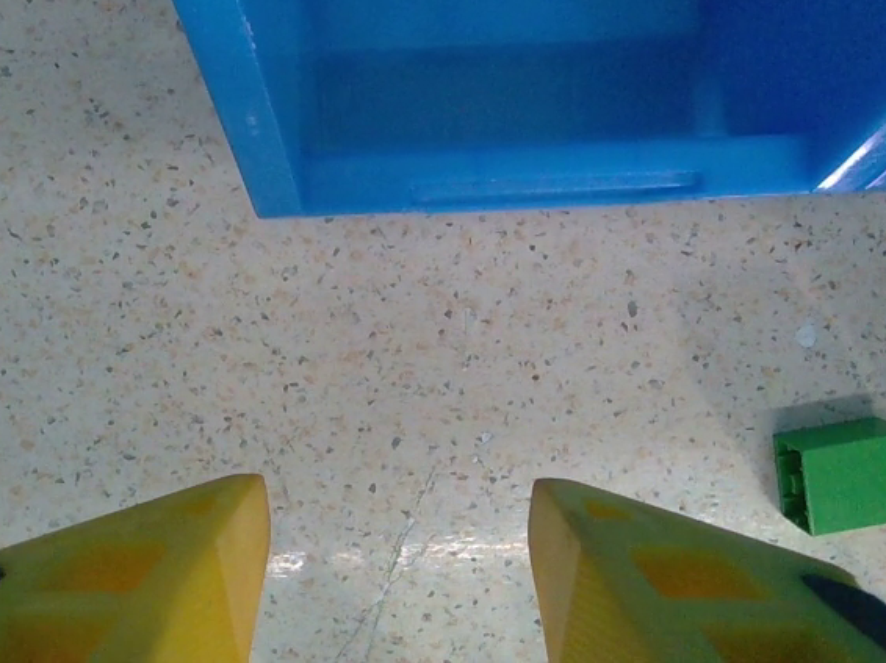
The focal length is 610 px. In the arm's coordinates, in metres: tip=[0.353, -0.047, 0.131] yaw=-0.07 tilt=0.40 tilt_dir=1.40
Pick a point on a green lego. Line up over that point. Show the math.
Green lego: pixel (838, 476)
Where the gripper would land: (384, 361)
Offset right in the picture: about 0.153 m
Offset up in the picture: about -0.037 m
Picture right, in the arm's axes = (cos(yaw), sin(yaw)) = (cos(-0.07), sin(-0.07)) = (0.998, -0.070)
Picture up, in the arm's axes = (-sin(yaw), cos(yaw)) = (0.070, 0.998)
Move = offset right * picture right + offset up * picture up = 0.153 * (0.998, -0.070) + (-0.037) * (0.070, 0.998) = (0.150, -0.048) m
Target = tip + move = (0.353, -0.047) + (0.150, -0.048) = (0.503, -0.095) m
Distance to move = sqrt(0.150^2 + (-0.048)^2) = 0.157 m
Lined up before the move (within 0.02 m)? 0.157 >= 0.02, so no
